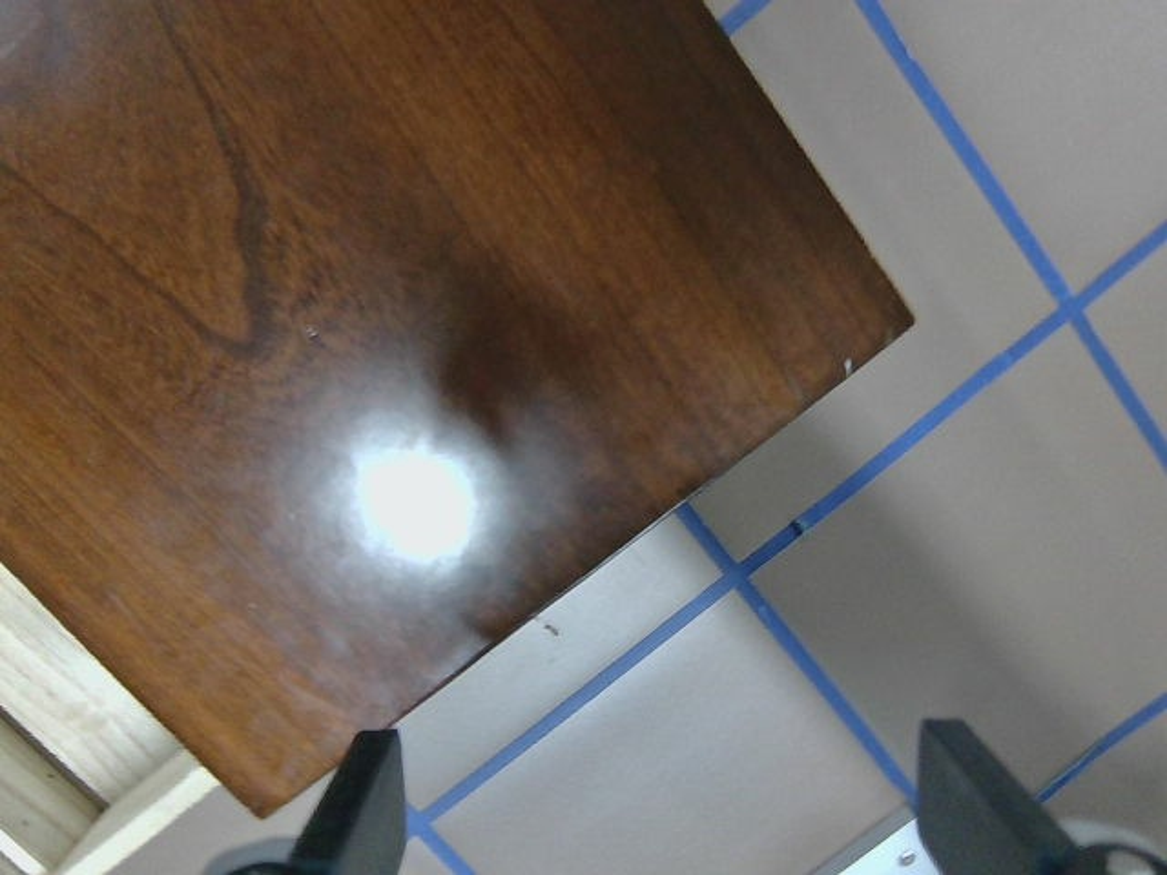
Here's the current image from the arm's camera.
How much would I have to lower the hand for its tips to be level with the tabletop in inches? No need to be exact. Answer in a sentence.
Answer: I'd estimate 4 inches.
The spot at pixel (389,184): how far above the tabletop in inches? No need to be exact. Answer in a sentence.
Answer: It's 0 inches up.
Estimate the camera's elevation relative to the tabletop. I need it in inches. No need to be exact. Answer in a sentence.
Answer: It's 10 inches up.
